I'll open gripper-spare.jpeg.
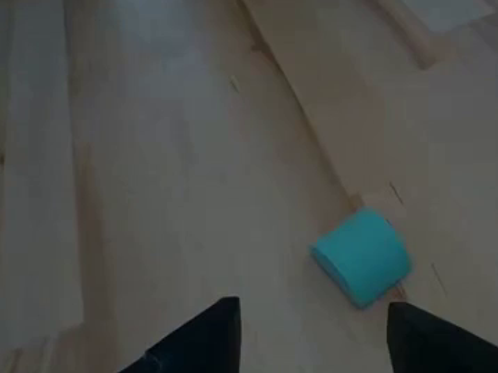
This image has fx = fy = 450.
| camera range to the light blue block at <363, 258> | 0.19 metres |
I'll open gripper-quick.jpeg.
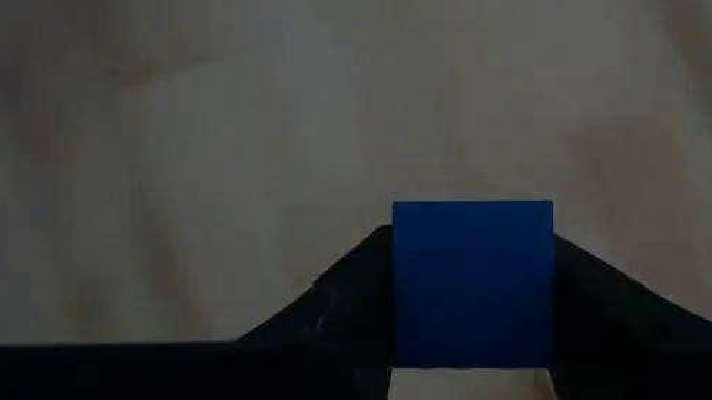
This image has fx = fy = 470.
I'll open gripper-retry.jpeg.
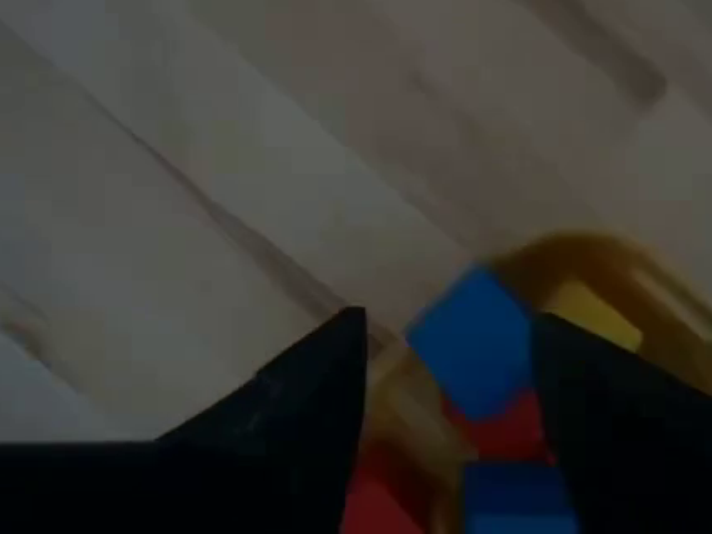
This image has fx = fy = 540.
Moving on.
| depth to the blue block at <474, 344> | 0.15 metres |
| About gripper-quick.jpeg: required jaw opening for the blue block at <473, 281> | 0.03 metres |
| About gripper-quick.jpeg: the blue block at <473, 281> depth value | 0.09 metres |
